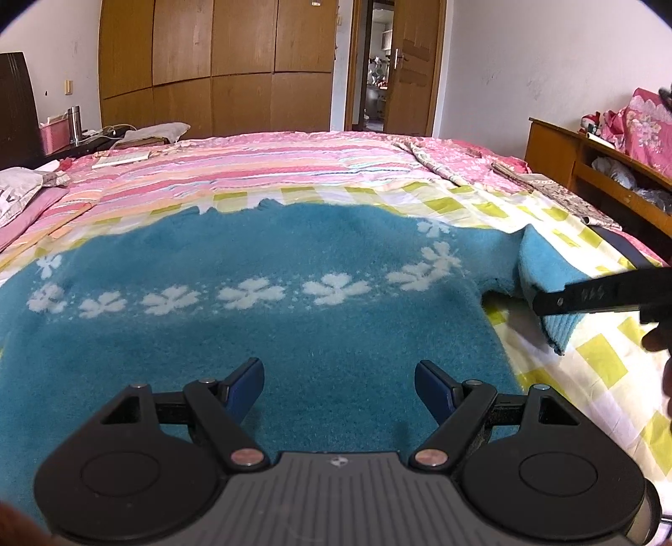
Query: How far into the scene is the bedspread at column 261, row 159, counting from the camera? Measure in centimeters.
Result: about 67.6 centimeters
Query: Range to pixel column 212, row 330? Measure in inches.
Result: about 8.3 inches
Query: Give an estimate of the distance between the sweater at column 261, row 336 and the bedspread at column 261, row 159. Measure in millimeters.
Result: about 591 millimeters
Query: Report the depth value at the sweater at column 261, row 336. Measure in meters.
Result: about 0.211 meters
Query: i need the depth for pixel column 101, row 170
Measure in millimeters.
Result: about 701 millimeters
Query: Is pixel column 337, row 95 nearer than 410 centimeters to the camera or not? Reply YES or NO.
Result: YES
